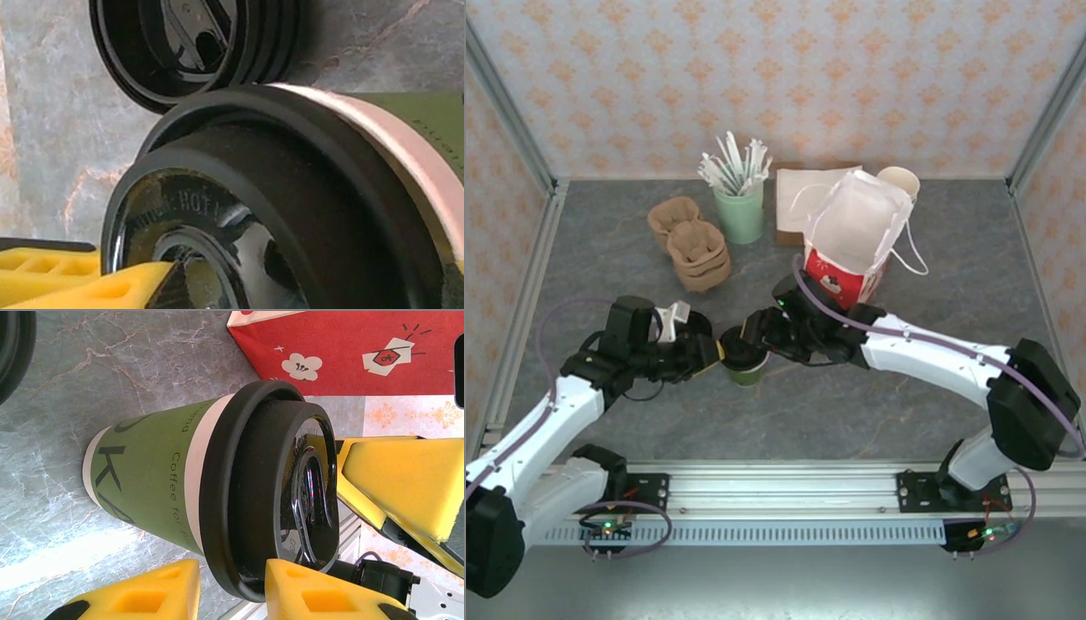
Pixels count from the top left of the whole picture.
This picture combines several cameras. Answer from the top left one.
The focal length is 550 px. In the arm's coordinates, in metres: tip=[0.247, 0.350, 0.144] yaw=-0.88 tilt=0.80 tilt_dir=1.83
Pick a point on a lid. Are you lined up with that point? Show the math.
Lid: pixel (279, 225)
Going straight down, the gripper lands at: (321, 281)
Error right in the picture: about -0.009 m
Error up in the picture: about 0.008 m
Picture right, in the arm's axes = (cos(yaw), sin(yaw)) = (cos(-0.88), sin(-0.88)) = (0.637, -0.771)
Picture up, in the arm's axes = (-sin(yaw), cos(yaw)) = (0.771, 0.637)
Move = error right * picture right + error up * picture up = -0.009 * (0.637, -0.771) + 0.008 * (0.771, 0.637) = (0.000, 0.012) m
New position = tip + move = (0.247, 0.350) + (0.000, 0.012) = (0.247, 0.362) m
Length of the move = sqrt(0.000^2 + 0.012^2) = 0.012 m
Lined up (within 0.02 m)? 0.012 < 0.02, so yes
